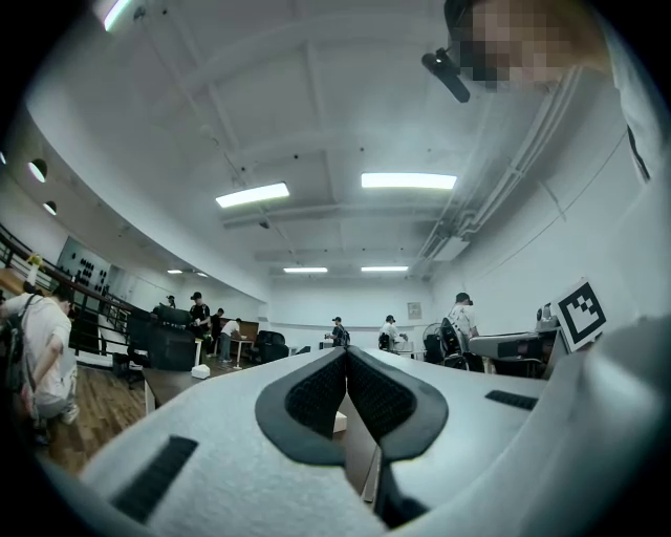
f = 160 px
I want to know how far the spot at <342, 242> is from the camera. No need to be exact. 4.1 m
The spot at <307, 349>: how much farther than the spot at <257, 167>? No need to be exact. 2.1 m
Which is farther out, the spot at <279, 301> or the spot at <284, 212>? The spot at <279, 301>
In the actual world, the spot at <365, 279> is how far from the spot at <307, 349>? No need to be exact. 2.9 m
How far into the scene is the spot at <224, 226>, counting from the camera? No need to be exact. 3.3 m
